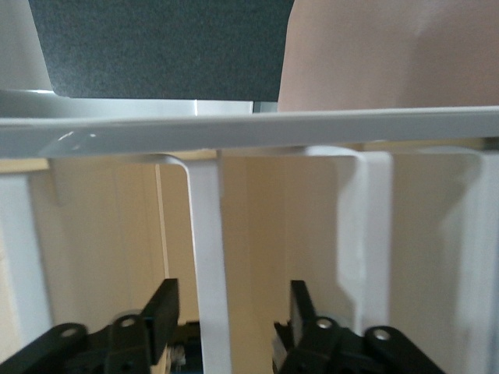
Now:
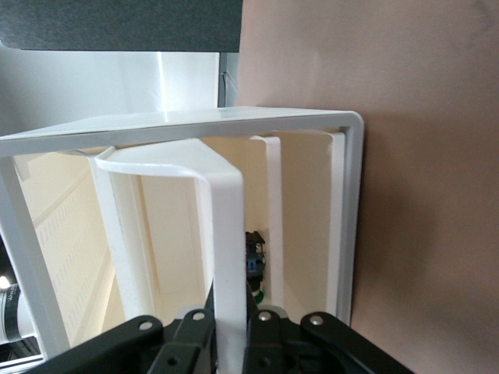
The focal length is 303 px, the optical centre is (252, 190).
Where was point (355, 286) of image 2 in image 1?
out of view
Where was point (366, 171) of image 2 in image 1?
out of view
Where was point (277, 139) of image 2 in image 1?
[384, 154]
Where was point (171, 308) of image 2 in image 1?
out of view
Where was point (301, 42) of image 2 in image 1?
[378, 40]
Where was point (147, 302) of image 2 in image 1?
out of view
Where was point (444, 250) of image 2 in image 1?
out of view
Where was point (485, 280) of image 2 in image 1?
out of view
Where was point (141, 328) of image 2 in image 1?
on the gripper
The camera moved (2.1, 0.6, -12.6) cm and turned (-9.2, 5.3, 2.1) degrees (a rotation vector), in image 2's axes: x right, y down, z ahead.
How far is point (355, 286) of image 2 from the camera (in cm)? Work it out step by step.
Match in image 1: out of view, so can't triangulate
Depth ~ 31.8 cm
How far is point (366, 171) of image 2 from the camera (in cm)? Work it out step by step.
Match in image 1: out of view, so can't triangulate
Depth ~ 28.2 cm
